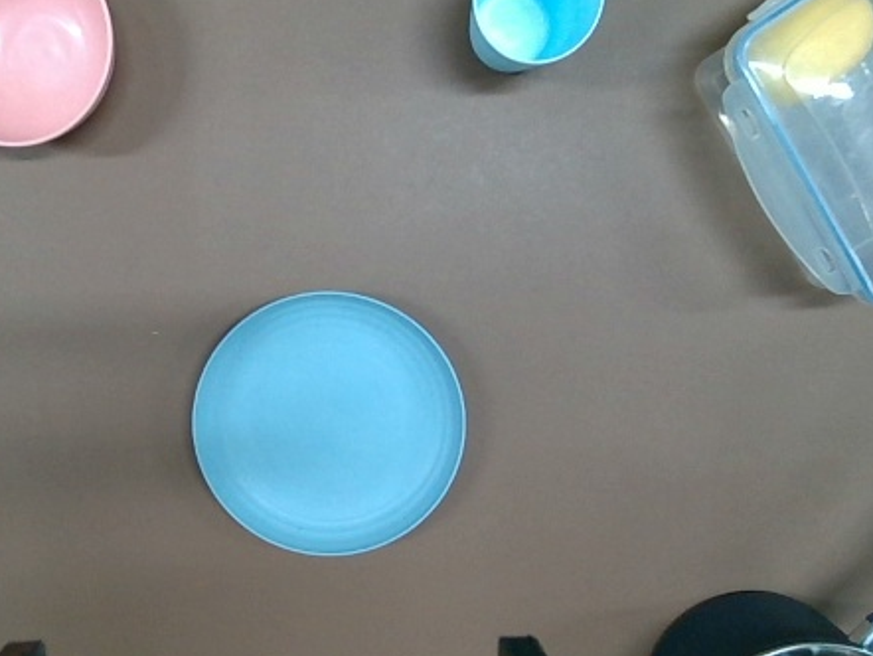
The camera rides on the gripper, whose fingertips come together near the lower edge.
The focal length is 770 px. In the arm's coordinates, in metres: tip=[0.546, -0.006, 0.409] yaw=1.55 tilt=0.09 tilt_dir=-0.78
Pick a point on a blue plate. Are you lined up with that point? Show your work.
Blue plate: at (328, 402)
Spot straight below the gripper: (338, 353)
Offset right in the picture: about -0.007 m
Offset up in the picture: about -0.037 m
Picture right, in the arm's axes = (cos(yaw), sin(yaw)) = (cos(1.55), sin(1.55)) = (0.021, 1.000)
Picture up, in the arm's axes = (-sin(yaw), cos(yaw)) = (-1.000, 0.021)
Move = offset right * picture right + offset up * picture up = -0.007 * (0.021, 1.000) + (-0.037) * (-1.000, 0.021) = (0.037, -0.008) m
New position = tip + move = (0.546, -0.006) + (0.037, -0.008) = (0.583, -0.014) m
Length of the move = sqrt(0.037^2 + (-0.008)^2) = 0.038 m
Lined up (within 0.02 m)? 0.038 >= 0.02, so no
